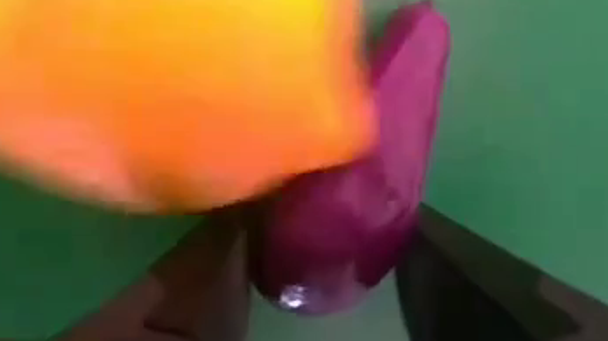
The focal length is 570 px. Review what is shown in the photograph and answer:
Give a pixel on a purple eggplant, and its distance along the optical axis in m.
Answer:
[365, 167], 0.090 m

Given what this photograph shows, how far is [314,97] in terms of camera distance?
77 millimetres

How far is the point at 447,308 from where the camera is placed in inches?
3.26

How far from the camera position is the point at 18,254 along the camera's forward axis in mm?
104

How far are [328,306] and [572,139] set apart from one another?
6.2cm

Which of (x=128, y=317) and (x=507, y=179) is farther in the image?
(x=507, y=179)

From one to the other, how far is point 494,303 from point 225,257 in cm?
3.5

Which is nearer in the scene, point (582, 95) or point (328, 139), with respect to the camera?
point (328, 139)

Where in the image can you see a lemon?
[111,9]

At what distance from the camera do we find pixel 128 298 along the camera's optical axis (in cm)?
6.7

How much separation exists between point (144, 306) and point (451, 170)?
71 mm

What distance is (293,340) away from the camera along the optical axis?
0.118 m

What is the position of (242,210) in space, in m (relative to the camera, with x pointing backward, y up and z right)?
(-0.100, -0.007, -0.011)

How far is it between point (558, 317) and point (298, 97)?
0.132 ft

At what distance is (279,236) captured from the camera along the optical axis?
0.300 ft

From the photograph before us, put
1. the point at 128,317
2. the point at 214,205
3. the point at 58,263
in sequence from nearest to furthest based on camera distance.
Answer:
the point at 128,317 < the point at 214,205 < the point at 58,263

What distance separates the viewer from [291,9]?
0.070m

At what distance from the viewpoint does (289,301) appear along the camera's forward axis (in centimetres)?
9.8

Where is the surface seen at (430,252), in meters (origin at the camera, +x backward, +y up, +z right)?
(-0.089, -0.012, 0.019)
